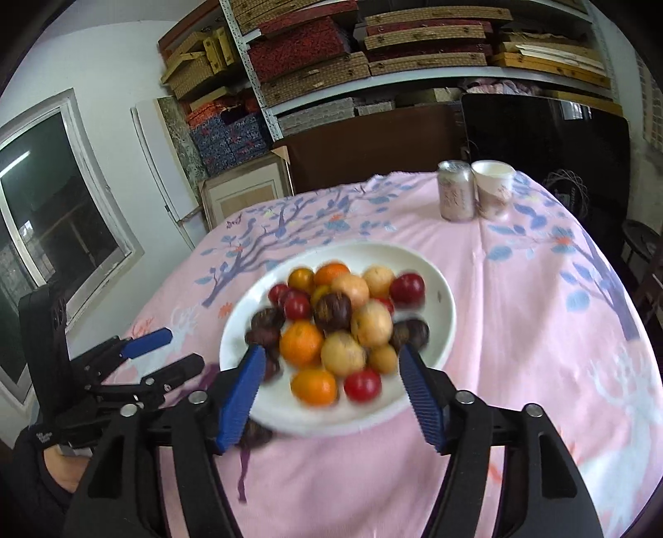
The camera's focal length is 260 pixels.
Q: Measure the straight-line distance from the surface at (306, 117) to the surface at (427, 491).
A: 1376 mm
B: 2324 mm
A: A
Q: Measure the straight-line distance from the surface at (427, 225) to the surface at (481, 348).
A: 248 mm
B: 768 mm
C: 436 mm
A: A
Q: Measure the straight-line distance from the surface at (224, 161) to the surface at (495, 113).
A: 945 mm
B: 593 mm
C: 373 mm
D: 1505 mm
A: D
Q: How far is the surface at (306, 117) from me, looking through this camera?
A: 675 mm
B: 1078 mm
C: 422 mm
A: B
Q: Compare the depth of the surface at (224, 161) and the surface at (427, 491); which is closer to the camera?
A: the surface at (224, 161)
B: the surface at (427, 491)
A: B
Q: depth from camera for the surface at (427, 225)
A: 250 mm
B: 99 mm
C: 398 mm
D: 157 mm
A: C
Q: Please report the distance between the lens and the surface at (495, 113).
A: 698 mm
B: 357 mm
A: A
